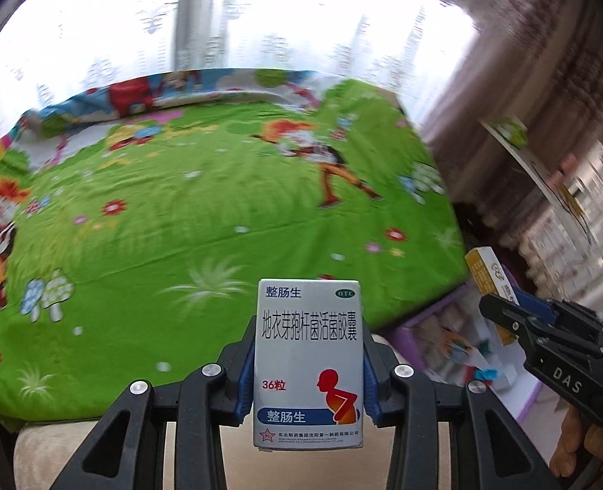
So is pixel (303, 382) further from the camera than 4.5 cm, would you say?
yes
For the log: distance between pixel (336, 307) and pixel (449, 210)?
38.5 cm
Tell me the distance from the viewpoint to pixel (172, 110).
44.5 cm
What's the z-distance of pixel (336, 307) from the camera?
9.1 cm
